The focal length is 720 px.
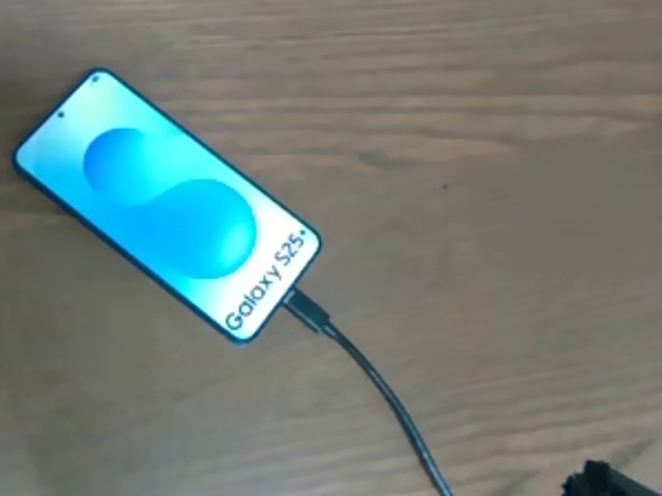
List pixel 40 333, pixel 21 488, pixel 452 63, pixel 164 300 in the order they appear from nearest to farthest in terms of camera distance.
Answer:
pixel 21 488 → pixel 40 333 → pixel 164 300 → pixel 452 63

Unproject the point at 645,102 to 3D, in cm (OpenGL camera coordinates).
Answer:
(20.0, 9.4, -49.8)

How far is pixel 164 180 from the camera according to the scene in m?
0.371

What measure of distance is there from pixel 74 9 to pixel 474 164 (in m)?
0.250

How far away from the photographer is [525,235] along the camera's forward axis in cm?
43.9

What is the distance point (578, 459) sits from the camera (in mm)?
405

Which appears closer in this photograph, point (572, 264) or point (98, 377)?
point (98, 377)

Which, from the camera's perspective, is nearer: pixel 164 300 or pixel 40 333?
pixel 40 333

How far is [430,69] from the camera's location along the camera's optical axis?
45.5cm

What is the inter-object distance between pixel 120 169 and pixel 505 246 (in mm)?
222

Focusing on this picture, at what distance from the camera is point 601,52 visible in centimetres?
50.1

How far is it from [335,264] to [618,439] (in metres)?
0.181

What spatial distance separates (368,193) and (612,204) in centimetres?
15.6

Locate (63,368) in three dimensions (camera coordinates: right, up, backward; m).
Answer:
(-0.130, -0.059, -0.334)

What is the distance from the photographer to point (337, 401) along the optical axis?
14.69 inches

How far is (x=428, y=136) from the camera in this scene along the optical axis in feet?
1.442

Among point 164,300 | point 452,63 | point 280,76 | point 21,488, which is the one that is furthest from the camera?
point 452,63

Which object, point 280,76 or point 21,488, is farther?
point 280,76

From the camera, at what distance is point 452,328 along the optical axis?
0.406 m

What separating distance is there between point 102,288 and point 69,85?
0.117m

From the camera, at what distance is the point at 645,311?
448 mm

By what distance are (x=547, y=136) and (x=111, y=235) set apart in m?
0.274

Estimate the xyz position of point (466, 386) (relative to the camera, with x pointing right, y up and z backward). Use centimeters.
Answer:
(7.0, -7.4, -39.7)
